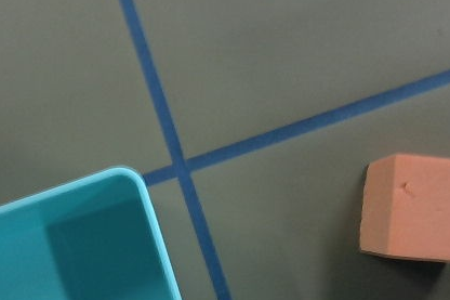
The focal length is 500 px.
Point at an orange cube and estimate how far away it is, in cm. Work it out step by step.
Location: (432, 209)
Edges: (426, 260), (436, 157)
Size in the image = √((436 - 426)² + (260 - 157)²) = 103 px
True size ≈ 6.3 cm
Distance from the camera = focal length · true size / size in the image = 500 · 6.3 / 103 = 30.6 cm
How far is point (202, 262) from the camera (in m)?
0.37
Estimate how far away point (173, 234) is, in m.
0.37
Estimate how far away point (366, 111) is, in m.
0.36
